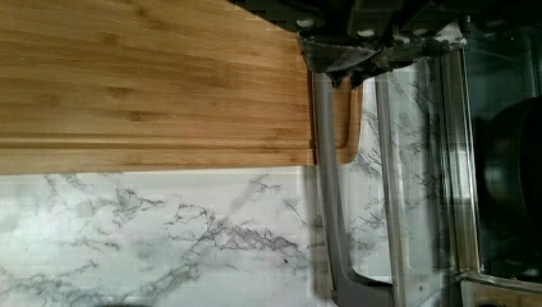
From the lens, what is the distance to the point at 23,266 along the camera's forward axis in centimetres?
23.9

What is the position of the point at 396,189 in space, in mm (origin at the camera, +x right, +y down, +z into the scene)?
(97, 33, 319)

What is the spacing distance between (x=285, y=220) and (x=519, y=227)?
260 mm

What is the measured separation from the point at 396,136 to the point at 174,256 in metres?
0.28

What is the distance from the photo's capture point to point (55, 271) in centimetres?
24.9

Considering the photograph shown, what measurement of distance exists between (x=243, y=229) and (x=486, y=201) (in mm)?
284

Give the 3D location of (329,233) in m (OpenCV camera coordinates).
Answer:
(0.044, 0.071, 0.334)

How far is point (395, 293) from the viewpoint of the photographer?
12.14 inches

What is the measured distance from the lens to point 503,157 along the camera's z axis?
1.349ft

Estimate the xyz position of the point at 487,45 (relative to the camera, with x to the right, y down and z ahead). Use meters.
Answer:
(0.270, -0.133, 0.507)

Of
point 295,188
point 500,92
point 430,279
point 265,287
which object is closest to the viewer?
point 265,287

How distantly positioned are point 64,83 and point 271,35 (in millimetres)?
167

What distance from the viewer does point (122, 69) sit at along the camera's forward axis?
0.27m

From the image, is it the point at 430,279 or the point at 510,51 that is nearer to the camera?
the point at 430,279

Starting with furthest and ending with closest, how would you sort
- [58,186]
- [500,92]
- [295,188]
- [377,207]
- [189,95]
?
[500,92]
[377,207]
[295,188]
[189,95]
[58,186]

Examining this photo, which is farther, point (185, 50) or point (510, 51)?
point (510, 51)

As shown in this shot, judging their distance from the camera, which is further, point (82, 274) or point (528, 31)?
point (528, 31)

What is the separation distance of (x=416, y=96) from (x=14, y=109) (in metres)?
0.40

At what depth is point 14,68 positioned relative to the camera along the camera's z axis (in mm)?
232

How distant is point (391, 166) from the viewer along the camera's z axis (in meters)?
0.32

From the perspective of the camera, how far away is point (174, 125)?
11.15 inches

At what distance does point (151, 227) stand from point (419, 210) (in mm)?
310

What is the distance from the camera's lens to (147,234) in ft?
0.93
